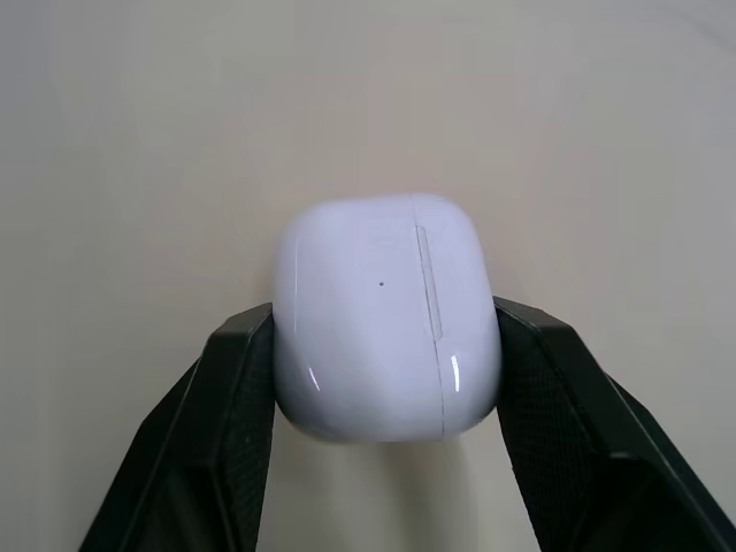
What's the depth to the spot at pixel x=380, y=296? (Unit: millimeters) About 82 mm.
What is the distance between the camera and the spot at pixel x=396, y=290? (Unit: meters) About 0.083 m.
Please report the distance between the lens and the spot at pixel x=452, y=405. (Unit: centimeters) About 7.6 cm.
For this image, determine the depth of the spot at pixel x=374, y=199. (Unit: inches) About 3.9 in.
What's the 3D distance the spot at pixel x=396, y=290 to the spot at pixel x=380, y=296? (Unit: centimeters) About 0.3 cm.
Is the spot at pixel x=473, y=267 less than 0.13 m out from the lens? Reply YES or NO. YES.
